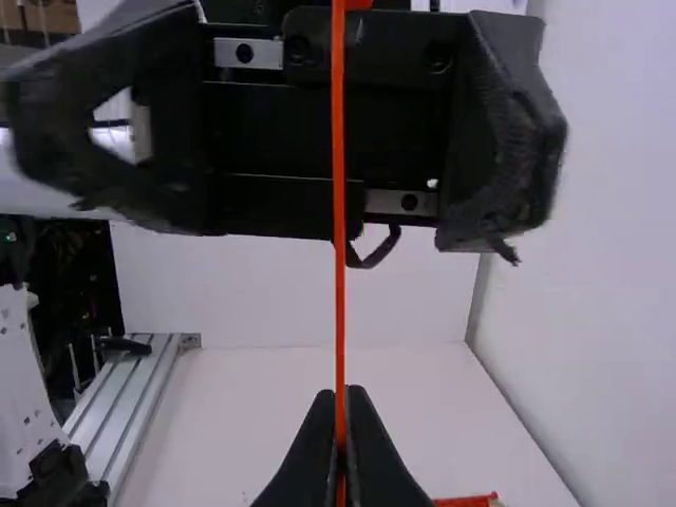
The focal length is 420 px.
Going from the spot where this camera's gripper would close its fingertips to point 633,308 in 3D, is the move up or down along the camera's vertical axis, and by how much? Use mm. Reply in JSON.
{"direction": "down", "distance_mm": 33}

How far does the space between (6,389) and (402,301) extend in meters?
0.720

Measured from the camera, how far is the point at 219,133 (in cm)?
13.1

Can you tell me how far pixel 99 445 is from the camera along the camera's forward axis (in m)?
0.609

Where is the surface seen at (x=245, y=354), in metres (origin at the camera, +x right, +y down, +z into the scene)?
(-0.204, 0.208, 0.899)

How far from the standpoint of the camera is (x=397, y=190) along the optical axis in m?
0.140

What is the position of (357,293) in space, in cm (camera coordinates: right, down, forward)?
(4.0, 7.6, 90.7)

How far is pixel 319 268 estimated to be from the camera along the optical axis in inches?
34.48

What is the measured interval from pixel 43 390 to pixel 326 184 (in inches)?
15.79

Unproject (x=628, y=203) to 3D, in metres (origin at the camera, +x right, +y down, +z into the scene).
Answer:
(0.394, -0.075, 0.559)

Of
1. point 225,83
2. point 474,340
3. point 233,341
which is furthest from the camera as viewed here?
point 474,340

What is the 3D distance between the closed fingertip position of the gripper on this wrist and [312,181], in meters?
0.071

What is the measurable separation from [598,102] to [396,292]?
50.5 cm

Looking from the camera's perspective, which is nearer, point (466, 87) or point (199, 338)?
point (466, 87)

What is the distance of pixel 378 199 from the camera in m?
0.140

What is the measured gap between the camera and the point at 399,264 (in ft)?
2.938

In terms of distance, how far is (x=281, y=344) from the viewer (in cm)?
93.0

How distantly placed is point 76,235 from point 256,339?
1017mm

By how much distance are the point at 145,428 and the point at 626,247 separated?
2.528 ft

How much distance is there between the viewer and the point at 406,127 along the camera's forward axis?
0.432 ft

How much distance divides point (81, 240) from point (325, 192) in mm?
1678

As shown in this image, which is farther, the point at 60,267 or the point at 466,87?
the point at 60,267

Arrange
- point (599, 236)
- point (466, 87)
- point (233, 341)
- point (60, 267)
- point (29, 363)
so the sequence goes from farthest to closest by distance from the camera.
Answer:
point (60, 267), point (233, 341), point (599, 236), point (29, 363), point (466, 87)

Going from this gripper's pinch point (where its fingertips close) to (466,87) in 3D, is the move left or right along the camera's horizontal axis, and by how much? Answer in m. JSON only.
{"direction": "right", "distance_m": 0.031}

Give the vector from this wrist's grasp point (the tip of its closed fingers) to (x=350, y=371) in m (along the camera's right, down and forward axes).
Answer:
(0.022, 0.202, 0.774)

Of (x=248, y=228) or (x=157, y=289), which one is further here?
(x=157, y=289)

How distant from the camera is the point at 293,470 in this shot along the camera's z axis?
0.060 m
